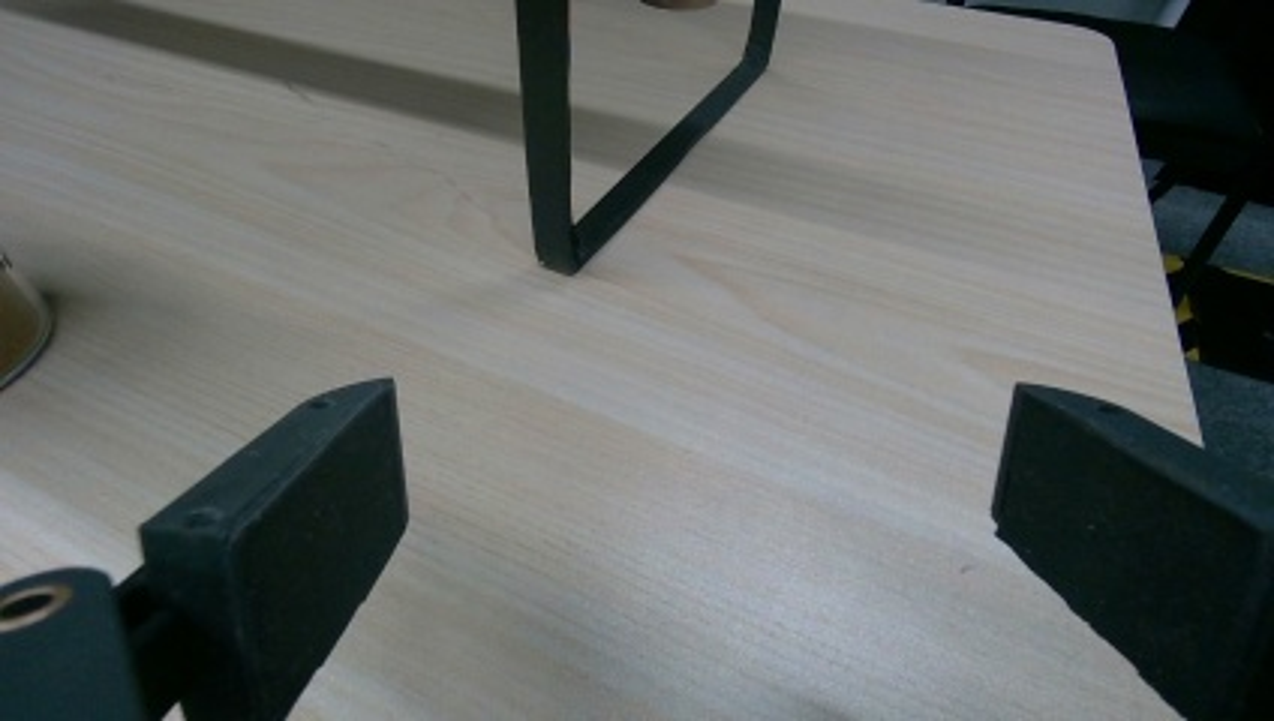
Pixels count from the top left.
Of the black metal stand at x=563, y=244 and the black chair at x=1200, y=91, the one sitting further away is the black chair.
